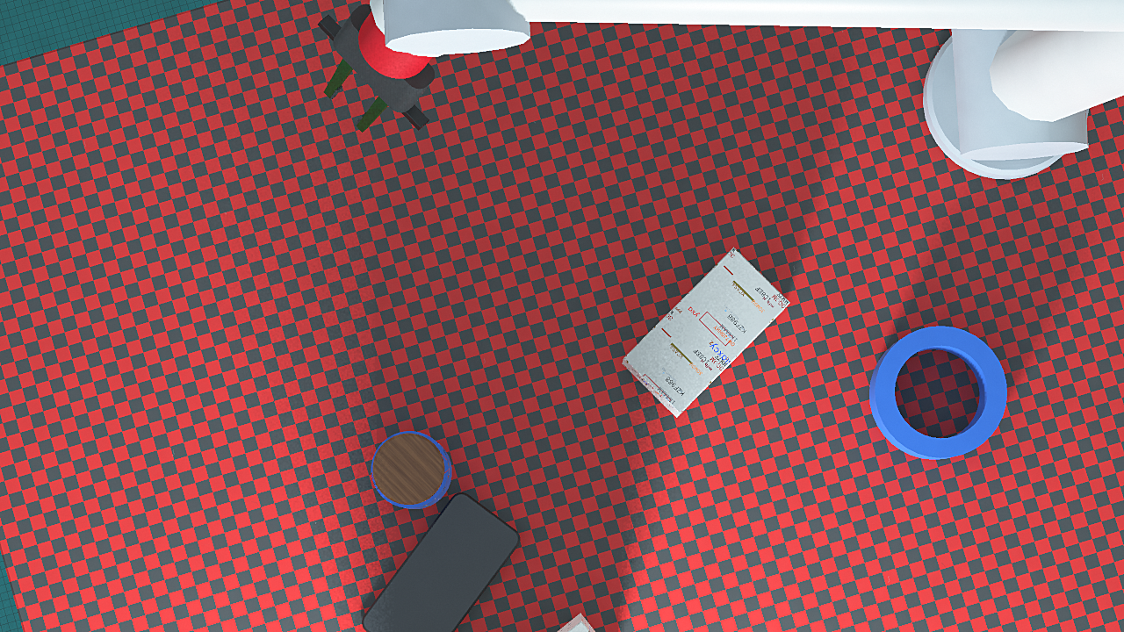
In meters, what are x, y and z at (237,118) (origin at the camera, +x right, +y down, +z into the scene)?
(-0.273, -0.166, 2.532)

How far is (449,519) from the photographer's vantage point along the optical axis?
98.33 inches

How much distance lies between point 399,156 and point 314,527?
0.32m

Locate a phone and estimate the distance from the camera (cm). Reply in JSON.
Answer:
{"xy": [444, 570], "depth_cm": 249.4}

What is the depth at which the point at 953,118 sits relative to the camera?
249.5cm

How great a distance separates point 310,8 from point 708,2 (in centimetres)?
55.4

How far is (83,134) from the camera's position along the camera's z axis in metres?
2.53

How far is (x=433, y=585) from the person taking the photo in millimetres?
2493

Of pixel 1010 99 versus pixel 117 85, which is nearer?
pixel 1010 99

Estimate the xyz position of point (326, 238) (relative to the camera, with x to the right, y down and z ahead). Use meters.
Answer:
(-0.198, -0.065, 2.524)

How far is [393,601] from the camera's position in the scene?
2.49m

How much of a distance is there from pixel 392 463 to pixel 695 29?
17.94 inches

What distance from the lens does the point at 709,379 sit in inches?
96.01

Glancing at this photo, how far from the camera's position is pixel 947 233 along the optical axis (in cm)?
252.3

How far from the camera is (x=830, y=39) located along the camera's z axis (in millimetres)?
2536

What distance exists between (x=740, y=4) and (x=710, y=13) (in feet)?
0.08
